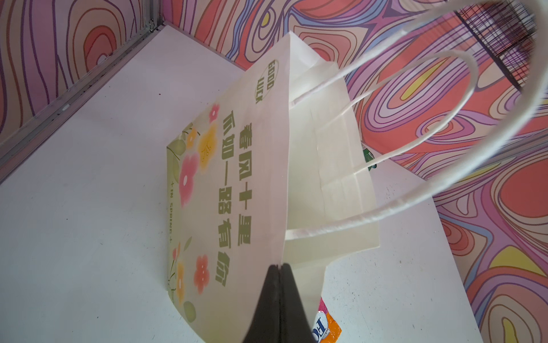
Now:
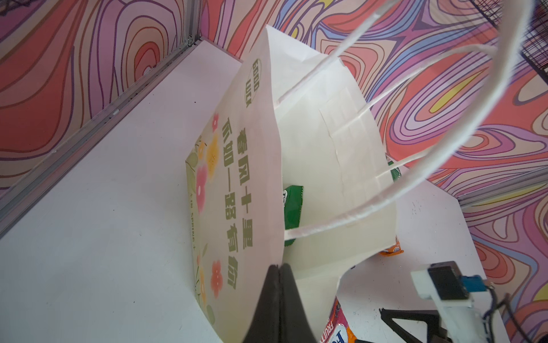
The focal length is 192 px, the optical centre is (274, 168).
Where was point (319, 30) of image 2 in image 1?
[291, 16]
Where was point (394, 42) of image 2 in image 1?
[365, 29]
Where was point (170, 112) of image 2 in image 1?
[131, 106]
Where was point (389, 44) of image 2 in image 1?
[361, 31]
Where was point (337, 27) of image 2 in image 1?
[309, 13]
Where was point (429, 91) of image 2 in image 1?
[400, 79]
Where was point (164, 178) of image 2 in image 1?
[127, 180]
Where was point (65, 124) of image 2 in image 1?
out of view
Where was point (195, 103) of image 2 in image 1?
[160, 96]
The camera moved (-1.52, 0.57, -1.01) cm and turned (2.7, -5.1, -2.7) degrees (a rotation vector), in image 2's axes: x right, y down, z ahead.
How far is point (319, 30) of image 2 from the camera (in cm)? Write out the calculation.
Same point in image 1: (291, 16)
Lens distortion: small, but non-square pixels can throw off triangulation
Depth: about 51.5 cm
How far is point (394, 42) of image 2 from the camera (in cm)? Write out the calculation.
Same point in image 1: (365, 29)
Lens distortion: small, but non-square pixels can throw off triangulation
Depth: about 50.1 cm
